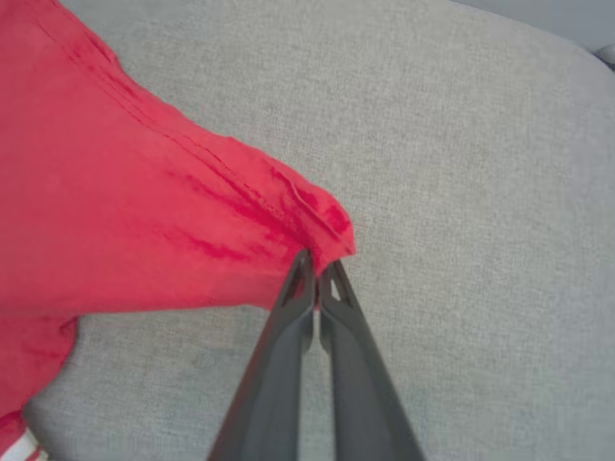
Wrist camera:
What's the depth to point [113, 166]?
~17 cm
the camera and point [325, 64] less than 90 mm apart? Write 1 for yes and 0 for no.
0
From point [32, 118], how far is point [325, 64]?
~19 cm
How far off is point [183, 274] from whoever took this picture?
~17 cm
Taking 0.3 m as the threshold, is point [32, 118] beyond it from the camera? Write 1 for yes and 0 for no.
0
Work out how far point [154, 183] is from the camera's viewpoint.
~17 cm
